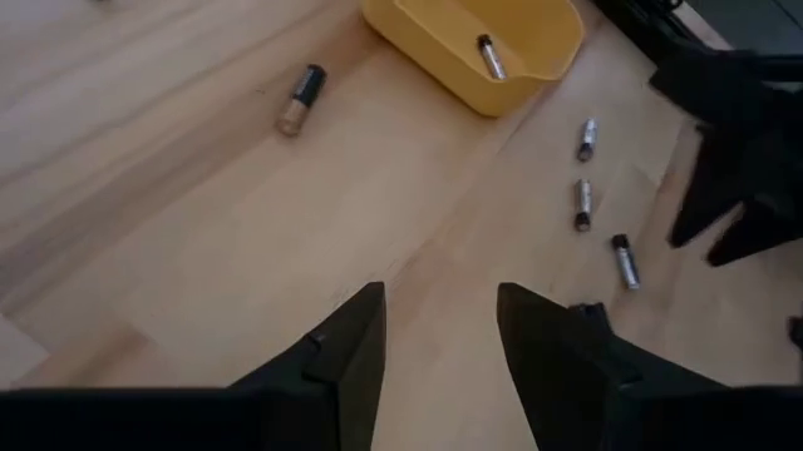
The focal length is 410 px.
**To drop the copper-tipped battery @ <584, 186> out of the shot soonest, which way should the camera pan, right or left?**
left

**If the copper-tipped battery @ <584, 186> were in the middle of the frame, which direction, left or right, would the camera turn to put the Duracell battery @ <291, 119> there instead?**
left

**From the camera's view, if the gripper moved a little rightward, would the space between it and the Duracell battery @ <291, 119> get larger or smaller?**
larger

